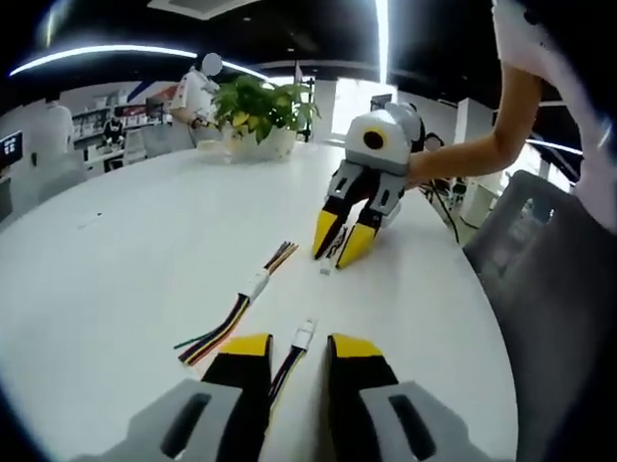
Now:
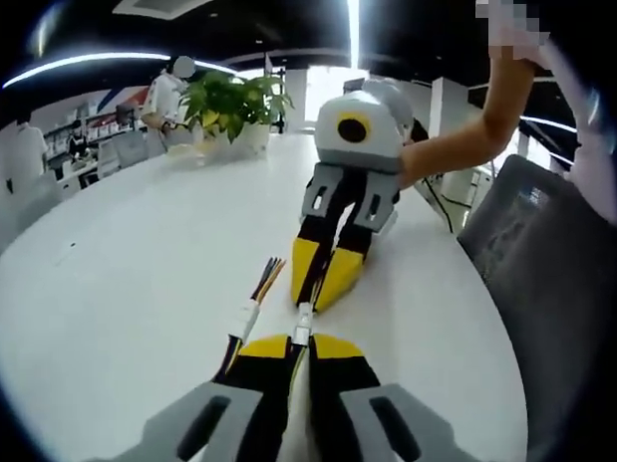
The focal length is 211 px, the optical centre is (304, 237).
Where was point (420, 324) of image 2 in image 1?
[414, 310]
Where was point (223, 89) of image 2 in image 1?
[255, 92]
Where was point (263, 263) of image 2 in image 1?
[278, 244]
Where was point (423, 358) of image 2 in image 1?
[414, 339]
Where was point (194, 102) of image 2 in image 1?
[226, 102]
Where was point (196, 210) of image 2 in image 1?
[221, 198]
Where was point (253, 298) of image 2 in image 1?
[266, 267]
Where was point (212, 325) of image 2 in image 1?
[226, 286]
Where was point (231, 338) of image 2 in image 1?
[240, 296]
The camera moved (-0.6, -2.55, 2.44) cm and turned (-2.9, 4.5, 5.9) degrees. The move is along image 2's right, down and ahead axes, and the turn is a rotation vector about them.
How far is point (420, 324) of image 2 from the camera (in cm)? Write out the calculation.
In image 1: (414, 310)
Lens distortion: too large to triangulate
Depth ~ 14.2 cm
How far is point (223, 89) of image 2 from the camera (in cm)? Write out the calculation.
In image 1: (255, 92)
Lens distortion: too large to triangulate
Depth ~ 48.2 cm
